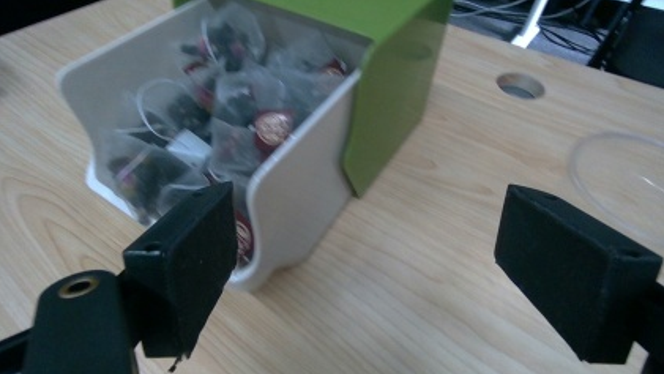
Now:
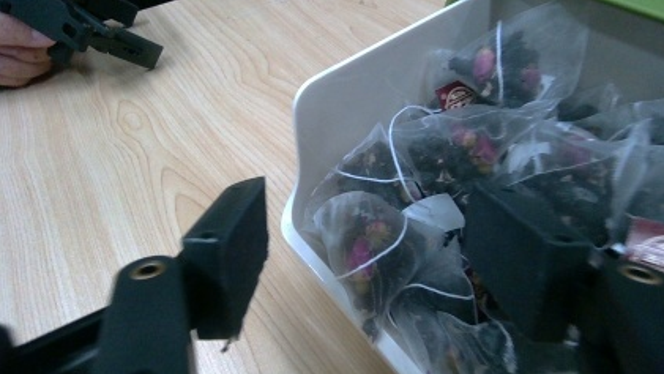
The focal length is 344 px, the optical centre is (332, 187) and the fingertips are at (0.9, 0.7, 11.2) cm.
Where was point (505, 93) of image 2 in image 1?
[219, 62]
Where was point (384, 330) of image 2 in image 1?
[153, 219]
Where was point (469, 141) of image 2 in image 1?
[195, 95]
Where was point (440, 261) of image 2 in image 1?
[189, 170]
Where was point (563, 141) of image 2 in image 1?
[232, 82]
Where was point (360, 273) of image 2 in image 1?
[124, 184]
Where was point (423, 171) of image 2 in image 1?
[176, 120]
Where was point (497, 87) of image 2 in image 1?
[212, 59]
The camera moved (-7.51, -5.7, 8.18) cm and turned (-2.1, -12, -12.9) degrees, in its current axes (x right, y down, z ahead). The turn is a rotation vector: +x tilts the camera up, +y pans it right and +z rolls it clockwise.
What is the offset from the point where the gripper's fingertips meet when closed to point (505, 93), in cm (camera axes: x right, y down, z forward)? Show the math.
Match in image 1: (219, 62)
Lens distortion: small
Corrected for the turn = (219, 62) rotated by (2.1, 12, 12.9) degrees = (324, 39)
Parallax in x = 324 - 505 = -181 px
Pixels from centre = 324 - 332 = -8 px
Depth = (focal length × move right - pixels from centre × move ahead) / parallax = (344 × (-7.51) - (-8) × 8.18) / (-181) = (-2583.44 - (-65.44)) / (-181) = -2518 / (-181) = 13.9 cm
Right of the camera = (x - centre x) × depth / focal length = (505 - 332) × 13.9 / 344 = 7.0 cm
Down from the camera = (y - centre y) × depth / focal length = (93 - 187) × 13.9 / 344 = -3.8 cm
From the fingertips = (right, down, depth) - fingertips = (7.0, -3.8, 13.9) - (0.9, 0.7, 11.2) = (6.1, -4.5, 2.7) cm
Between the fingers? no
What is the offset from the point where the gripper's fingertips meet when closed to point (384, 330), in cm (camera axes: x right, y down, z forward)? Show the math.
Match in image 1: (153, 219)
Lens distortion: small
Corrected for the turn = (153, 219) rotated by (2.1, 12, 12.9) degrees = (235, 175)
Parallax in y = 175 - 330 = -155 px
Pixels from centre = 175 - 187 = -12 px
Depth = (focal length × move down - pixels from centre × move ahead) / parallax = (344 × (-5.7) - (-12) × 8.18) / (-155) = (-1960.8 - (-98.16)) / (-155) = -1862.64 / (-155) = 12.0 cm
Right of the camera = (x - centre x) × depth / focal length = (384 - 332) × 12.0 / 344 = 1.8 cm
Down from the camera = (y - centre y) × depth / focal length = (330 - 187) × 12.0 / 344 = 5.0 cm
From the fingertips = (right, down, depth) - fingertips = (1.8, 5.0, 12.0) - (0.9, 0.7, 11.2) = (0.9, 4.3, 0.8) cm
Between the fingers? no
